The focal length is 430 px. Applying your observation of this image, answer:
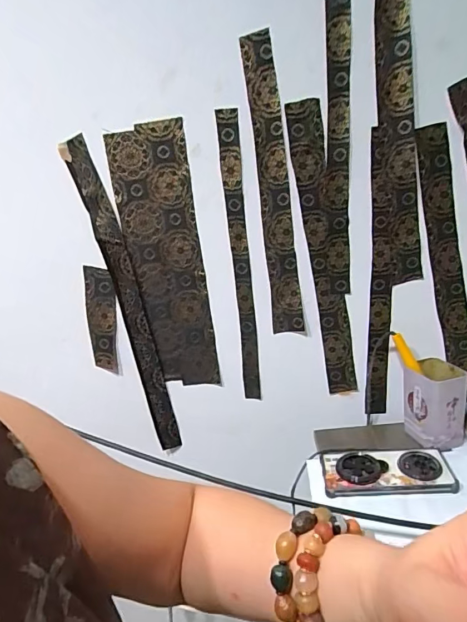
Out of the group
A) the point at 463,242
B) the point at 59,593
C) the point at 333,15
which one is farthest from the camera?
the point at 463,242

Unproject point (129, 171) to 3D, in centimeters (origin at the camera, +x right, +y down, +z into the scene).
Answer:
(-15.1, -20.3, 62.4)

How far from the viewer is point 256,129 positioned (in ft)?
1.947

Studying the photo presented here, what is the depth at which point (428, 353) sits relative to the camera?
67.8 cm

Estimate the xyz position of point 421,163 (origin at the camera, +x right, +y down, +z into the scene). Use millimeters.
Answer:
(261, -204, 591)

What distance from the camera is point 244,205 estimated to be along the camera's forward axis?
62.8 cm

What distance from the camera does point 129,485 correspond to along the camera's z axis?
1.068ft

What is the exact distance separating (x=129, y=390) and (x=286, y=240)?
1.182ft

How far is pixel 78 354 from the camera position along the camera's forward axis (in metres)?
0.719

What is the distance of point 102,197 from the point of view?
0.636 meters

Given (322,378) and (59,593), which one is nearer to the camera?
(59,593)

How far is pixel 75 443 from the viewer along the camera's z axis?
0.301 m

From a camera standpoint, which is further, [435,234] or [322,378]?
[322,378]

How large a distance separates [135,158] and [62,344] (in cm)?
33.3

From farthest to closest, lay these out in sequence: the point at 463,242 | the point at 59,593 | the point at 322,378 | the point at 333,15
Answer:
1. the point at 322,378
2. the point at 463,242
3. the point at 333,15
4. the point at 59,593

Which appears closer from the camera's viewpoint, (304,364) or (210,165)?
(210,165)

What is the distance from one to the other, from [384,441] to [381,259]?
11.48 inches

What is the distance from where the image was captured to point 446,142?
0.581 meters

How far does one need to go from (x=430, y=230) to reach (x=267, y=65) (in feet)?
1.066

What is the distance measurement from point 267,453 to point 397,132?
0.537 meters

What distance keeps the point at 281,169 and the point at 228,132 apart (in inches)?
3.53

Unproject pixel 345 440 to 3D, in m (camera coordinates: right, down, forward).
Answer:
(0.184, 0.212, 0.701)

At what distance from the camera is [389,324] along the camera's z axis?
0.665 meters
